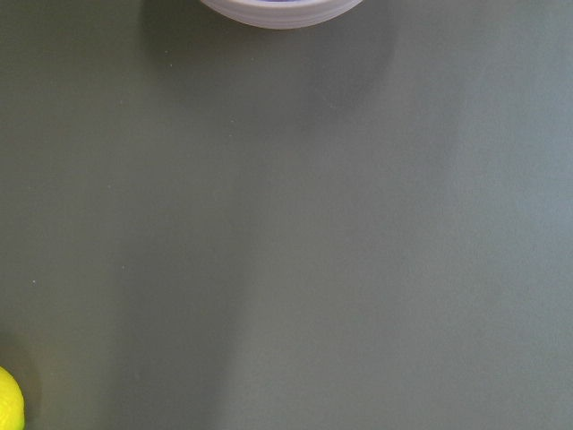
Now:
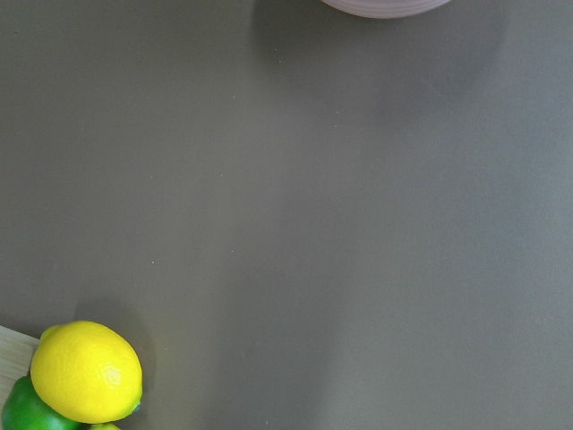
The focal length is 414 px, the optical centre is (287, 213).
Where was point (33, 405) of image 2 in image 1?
out of view
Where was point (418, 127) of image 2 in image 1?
[312, 139]
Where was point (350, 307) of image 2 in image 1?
[246, 321]
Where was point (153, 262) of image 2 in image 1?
[34, 282]
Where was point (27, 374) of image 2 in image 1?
out of view
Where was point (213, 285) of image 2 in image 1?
[102, 304]
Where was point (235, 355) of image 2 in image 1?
[127, 376]
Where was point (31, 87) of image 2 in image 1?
out of view
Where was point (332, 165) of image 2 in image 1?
[227, 176]
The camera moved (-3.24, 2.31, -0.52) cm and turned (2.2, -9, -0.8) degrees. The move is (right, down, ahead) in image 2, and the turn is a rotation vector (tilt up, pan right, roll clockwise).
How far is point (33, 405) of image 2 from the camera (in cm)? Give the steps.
Same point in image 1: out of view, so can't triangulate
Depth: about 31.8 cm
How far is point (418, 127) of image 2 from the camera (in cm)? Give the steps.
Same point in image 1: (312, 139)
Lens distortion: small
Corrected for the turn = (312, 139) rotated by (-2.2, 9, 0.8) degrees = (379, 155)
Shift in x = 379 - 418 = -39 px
Pixels from centre = 379 - 287 = 92 px
Depth = (focal length * move right - pixels from centre * move ahead) / shift = (414 * (-3.24) - 92 * (-0.52)) / (-39) = (-1341.36 - (-47.84)) / (-39) = -1293.52 / (-39) = 33.2 cm
